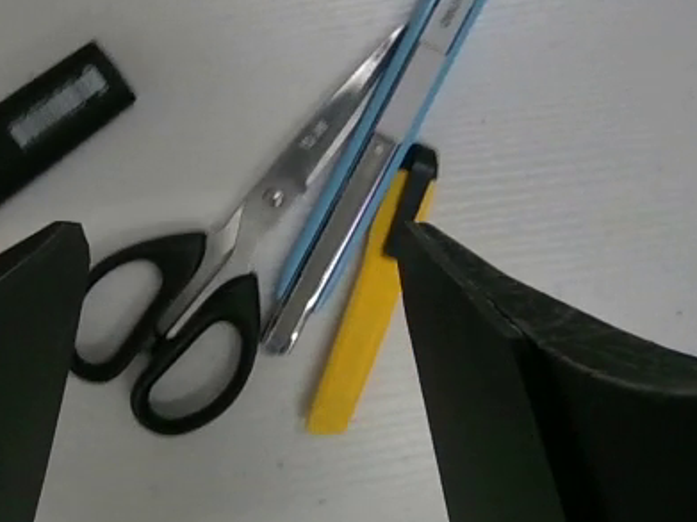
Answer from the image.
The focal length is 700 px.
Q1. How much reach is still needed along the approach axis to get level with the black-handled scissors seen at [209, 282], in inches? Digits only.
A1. 1.3

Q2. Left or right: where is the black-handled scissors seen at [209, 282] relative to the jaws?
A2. left

